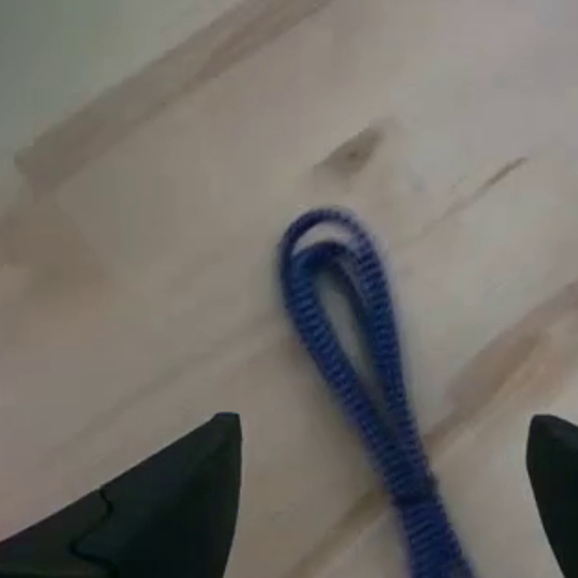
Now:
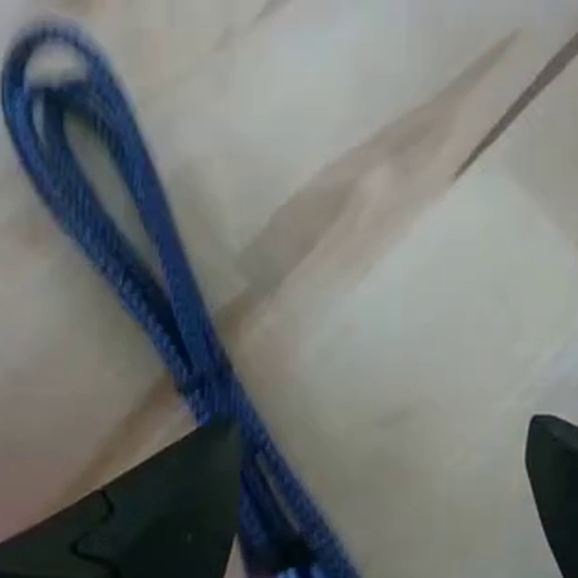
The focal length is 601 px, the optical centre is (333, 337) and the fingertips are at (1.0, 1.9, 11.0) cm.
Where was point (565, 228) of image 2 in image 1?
out of view
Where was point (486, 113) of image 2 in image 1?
out of view
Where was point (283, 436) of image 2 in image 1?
[472, 549]
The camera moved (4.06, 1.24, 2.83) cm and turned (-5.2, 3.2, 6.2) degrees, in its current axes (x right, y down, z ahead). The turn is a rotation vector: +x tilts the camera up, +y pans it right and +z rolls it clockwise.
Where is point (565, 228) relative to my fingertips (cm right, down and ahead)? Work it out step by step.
In image 1: out of view, so can't triangulate
Depth ≈ 14.5 cm
Right of the camera = (x - centre x) × depth / focal length = (565 - 333) × 14.5 / 601 = 5.6 cm
Down from the camera = (y - centre y) × depth / focal length = (228 - 337) × 14.5 / 601 = -2.6 cm
From the fingertips = (right, down, depth) - fingertips = (5.6, -2.6, 14.5) - (1.0, 1.9, 11.0) = (4.6, -4.5, 3.5) cm
Between the fingers? no
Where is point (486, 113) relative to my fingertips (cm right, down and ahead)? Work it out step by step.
In image 1: out of view, so can't triangulate
Depth ≈ 14.0 cm
Right of the camera = (x - centre x) × depth / focal length = (486 - 333) × 14.0 / 601 = 3.6 cm
Down from the camera = (y - centre y) × depth / focal length = (113 - 337) × 14.0 / 601 = -5.2 cm
From the fingertips = (right, down, depth) - fingertips = (3.6, -5.2, 14.0) - (1.0, 1.9, 11.0) = (2.6, -7.1, 3.0) cm
Between the fingers? no
